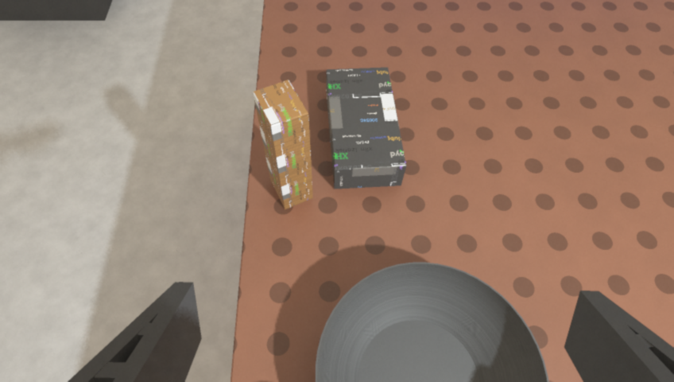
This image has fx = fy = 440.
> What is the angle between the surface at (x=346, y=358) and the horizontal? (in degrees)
41
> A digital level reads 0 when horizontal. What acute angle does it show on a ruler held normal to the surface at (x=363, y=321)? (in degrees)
47
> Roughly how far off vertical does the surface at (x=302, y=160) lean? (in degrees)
0
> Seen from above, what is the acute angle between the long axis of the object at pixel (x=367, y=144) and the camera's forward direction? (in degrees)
6
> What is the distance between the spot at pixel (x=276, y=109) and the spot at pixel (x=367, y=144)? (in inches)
6.2
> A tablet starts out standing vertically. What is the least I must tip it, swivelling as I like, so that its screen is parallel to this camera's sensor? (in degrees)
59
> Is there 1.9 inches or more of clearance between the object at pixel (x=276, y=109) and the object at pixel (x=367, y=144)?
No.
